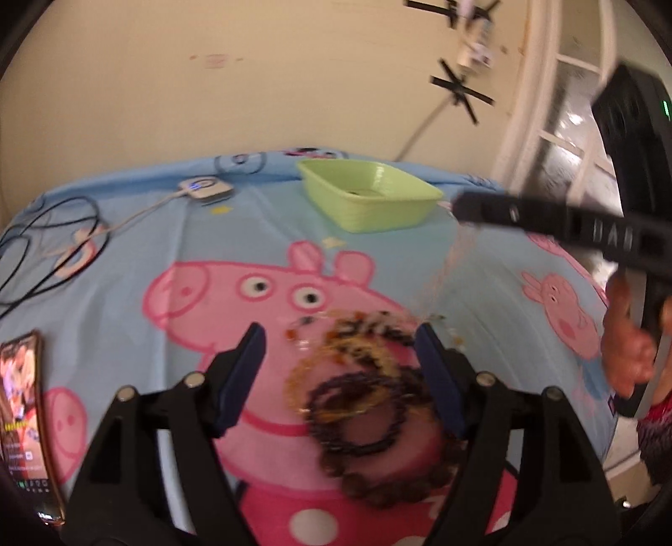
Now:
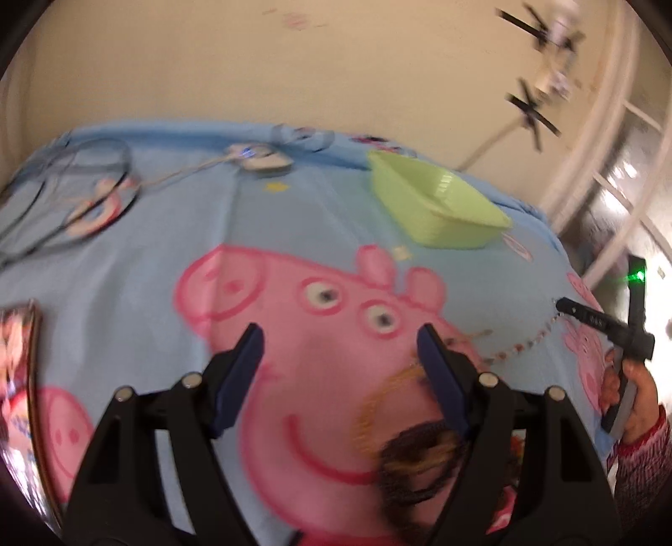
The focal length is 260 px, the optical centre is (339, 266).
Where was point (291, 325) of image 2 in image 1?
[231, 313]
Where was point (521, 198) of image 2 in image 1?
[470, 173]
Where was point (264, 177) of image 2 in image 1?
[210, 203]
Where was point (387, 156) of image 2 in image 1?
[315, 162]
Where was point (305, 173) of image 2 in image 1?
[245, 193]
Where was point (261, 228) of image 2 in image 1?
[207, 244]
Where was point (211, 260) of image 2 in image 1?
[167, 275]
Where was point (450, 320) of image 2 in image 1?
[378, 290]
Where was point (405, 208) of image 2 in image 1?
[331, 203]
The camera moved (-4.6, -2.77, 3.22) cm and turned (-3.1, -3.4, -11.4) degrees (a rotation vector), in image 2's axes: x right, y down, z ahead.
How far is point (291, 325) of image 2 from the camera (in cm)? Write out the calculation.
In image 1: (231, 313)
Lens distortion: too large to triangulate
Depth ~ 15.9 cm
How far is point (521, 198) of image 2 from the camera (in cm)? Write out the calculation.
In image 1: (470, 173)
Lens distortion: too large to triangulate
Depth ~ 55.8 cm
